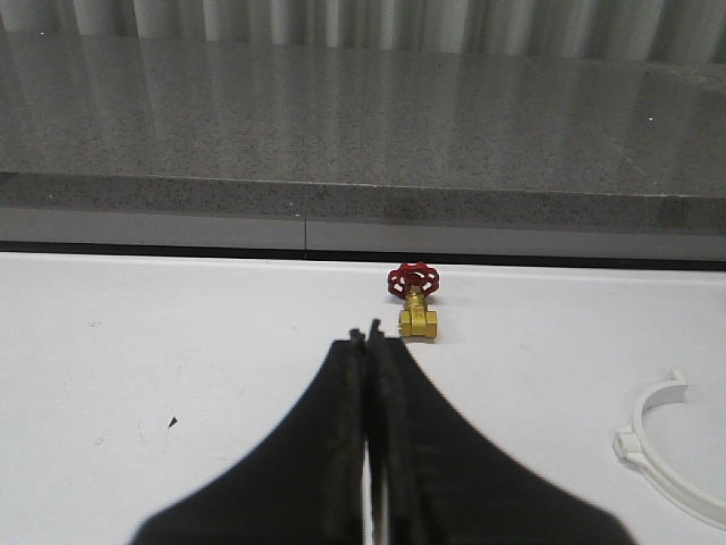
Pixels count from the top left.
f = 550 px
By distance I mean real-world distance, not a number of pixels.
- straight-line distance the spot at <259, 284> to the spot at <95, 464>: 239 mm
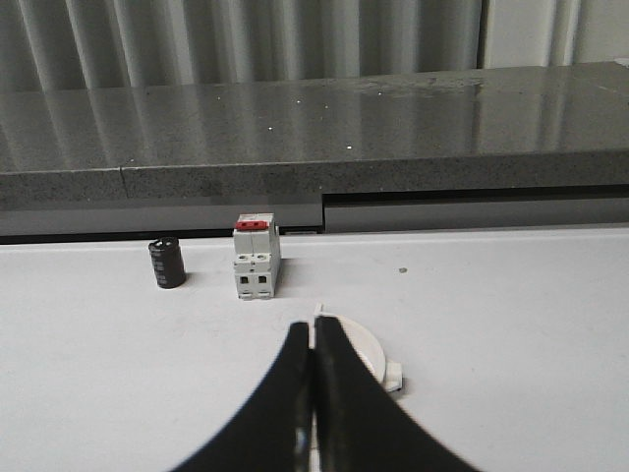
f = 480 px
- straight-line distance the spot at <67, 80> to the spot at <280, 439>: 1256 mm
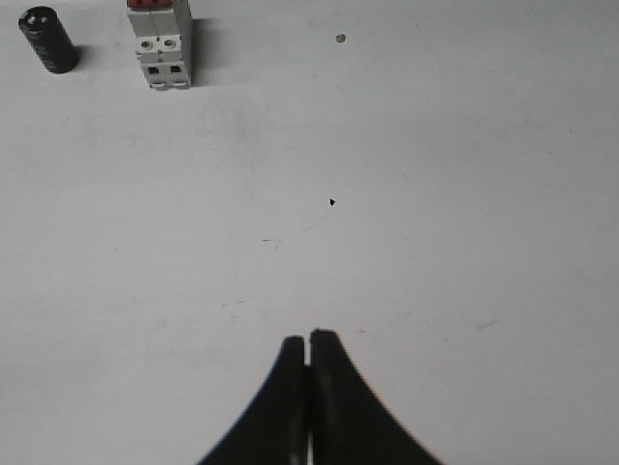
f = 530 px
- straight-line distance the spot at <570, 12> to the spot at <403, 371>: 367 mm
